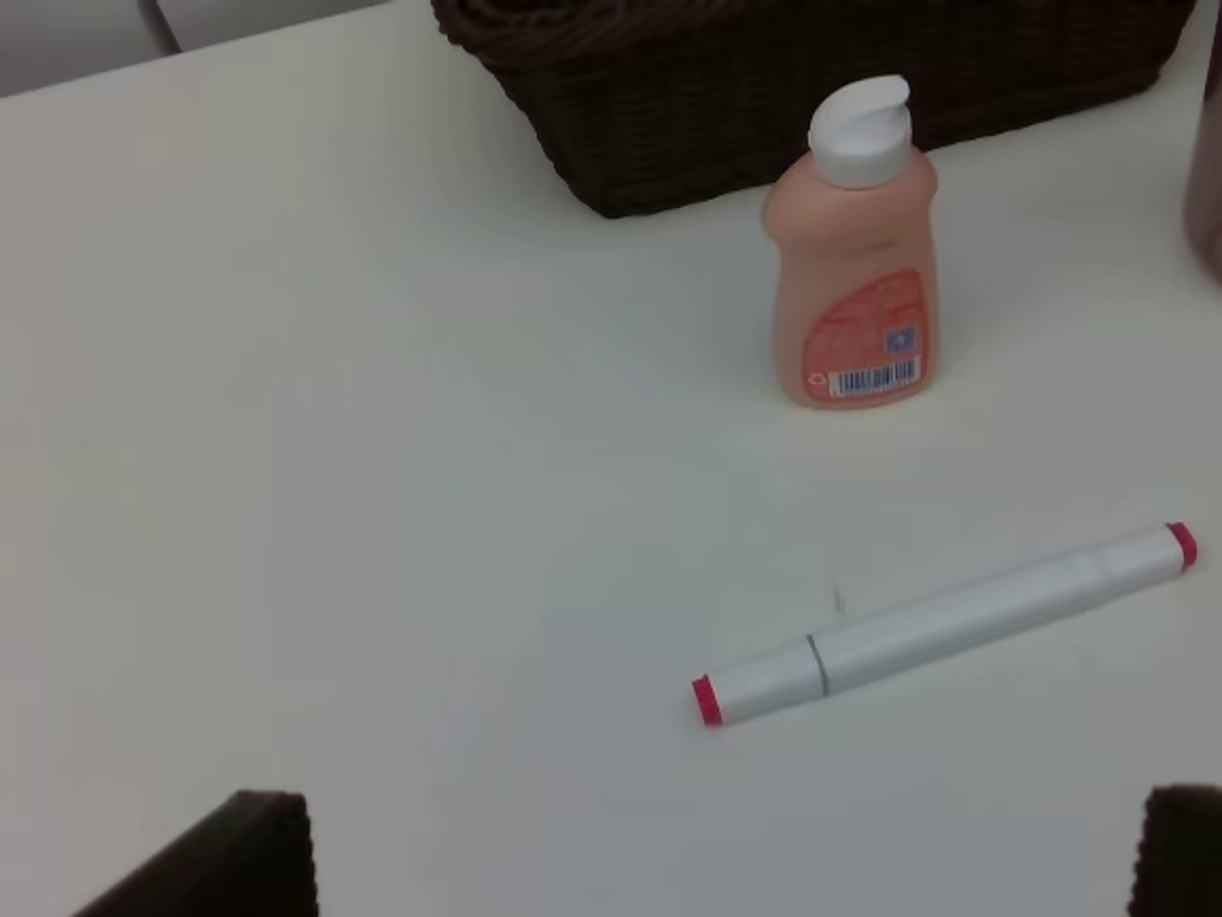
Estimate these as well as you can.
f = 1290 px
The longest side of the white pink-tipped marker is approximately 0.157m.
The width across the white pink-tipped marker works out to 0.017m.
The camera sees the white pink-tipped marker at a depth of 0.383m.
